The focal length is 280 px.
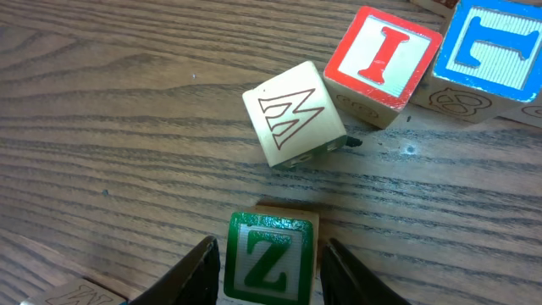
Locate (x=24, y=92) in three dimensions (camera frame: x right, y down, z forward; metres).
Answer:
(-0.152, -0.037, 0.169)

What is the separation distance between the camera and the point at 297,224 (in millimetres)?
92

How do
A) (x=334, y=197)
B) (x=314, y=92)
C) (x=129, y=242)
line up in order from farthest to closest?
(x=129, y=242), (x=334, y=197), (x=314, y=92)

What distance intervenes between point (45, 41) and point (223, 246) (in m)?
0.169

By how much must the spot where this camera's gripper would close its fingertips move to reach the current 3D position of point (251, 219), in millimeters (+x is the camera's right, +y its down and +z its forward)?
(-6, -11, 2)

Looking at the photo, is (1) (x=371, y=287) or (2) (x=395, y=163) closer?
(1) (x=371, y=287)

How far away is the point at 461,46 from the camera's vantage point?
87 mm

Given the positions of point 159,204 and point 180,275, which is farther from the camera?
point 159,204

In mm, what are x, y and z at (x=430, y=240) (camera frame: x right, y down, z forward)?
(65, 36, 109)

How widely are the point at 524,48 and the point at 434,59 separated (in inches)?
0.96

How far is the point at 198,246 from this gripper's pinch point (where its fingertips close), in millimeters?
25

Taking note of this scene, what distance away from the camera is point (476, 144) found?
11.0 cm

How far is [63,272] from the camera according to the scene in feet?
0.484

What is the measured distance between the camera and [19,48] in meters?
0.175

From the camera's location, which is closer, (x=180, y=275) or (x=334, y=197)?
(x=180, y=275)

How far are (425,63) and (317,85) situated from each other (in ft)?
0.116

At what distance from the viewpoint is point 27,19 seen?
0.577 feet

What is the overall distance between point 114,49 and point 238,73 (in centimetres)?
7.9

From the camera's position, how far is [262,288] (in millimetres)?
93

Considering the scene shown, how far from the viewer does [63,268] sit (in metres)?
0.148

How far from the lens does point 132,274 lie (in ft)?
0.452

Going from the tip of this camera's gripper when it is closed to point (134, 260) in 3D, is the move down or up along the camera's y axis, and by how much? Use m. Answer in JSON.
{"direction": "down", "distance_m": 0.021}

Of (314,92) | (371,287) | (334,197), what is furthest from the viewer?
(334,197)

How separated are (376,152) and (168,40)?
0.122 metres

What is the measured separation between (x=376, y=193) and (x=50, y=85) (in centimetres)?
19.4

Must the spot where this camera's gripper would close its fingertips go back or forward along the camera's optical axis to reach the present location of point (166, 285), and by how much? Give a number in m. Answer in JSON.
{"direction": "back", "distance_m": 0.033}

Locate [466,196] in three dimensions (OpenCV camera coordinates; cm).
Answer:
(7.9, 1.8, 10.8)
